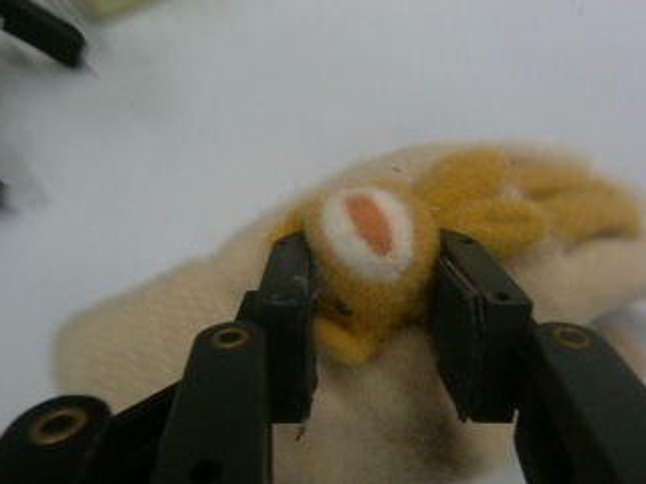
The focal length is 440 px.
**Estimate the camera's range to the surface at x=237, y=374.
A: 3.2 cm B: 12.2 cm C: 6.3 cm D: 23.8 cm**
C: 6.3 cm

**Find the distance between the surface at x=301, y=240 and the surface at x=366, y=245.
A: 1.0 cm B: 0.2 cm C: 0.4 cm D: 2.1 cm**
D: 2.1 cm

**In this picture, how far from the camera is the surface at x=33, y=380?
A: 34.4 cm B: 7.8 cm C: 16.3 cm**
C: 16.3 cm

